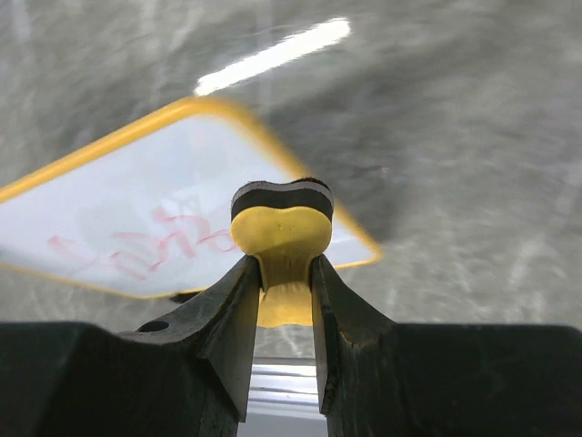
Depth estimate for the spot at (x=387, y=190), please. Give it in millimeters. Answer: 287 millimeters.
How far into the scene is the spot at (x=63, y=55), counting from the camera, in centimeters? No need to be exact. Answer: 34 centimeters.
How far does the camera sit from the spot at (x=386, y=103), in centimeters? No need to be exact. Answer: 26 centimeters.
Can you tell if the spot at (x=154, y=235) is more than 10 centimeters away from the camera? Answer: Yes.
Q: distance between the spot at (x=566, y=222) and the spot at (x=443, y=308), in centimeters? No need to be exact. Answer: 12 centimeters.
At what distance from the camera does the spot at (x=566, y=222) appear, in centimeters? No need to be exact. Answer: 25 centimeters.
